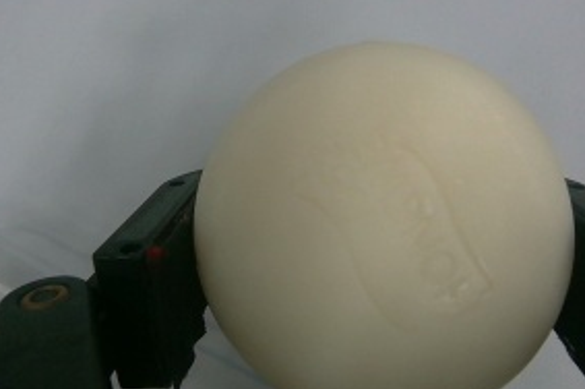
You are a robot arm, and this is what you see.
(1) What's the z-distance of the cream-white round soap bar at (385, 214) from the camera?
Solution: Approximately 6.8 centimeters.
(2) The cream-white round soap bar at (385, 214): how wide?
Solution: Approximately 6.2 centimeters.
